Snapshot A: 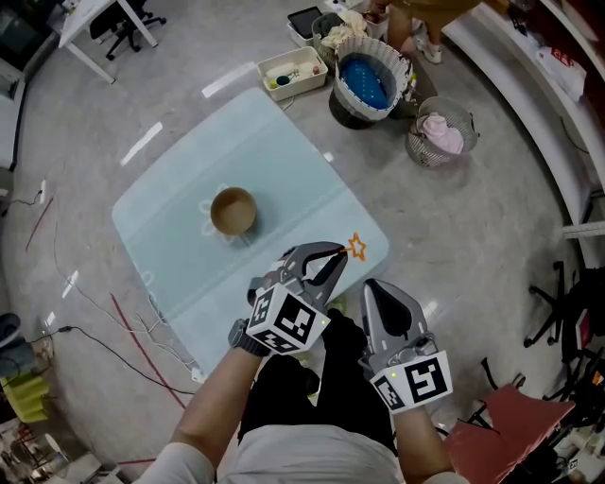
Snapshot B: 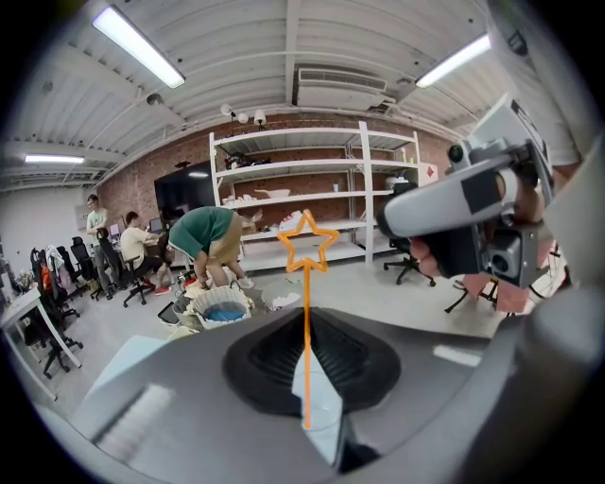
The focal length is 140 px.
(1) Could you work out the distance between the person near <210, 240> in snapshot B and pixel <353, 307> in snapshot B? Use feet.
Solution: Roughly 4.6 ft in a straight line.
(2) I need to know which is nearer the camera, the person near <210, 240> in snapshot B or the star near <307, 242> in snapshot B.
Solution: The person is closer to the camera.
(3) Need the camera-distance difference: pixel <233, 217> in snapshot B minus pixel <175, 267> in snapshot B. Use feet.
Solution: Depth difference is -3.7 ft.
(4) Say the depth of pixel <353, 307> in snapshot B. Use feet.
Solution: 4.0 ft.
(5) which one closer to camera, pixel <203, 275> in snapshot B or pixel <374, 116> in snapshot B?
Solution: Pixel <203, 275> in snapshot B is closer.
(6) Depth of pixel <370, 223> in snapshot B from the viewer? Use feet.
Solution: Close to 6.2 ft.
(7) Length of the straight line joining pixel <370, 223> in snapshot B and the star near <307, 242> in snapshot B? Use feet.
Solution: Estimated: 3.6 ft.
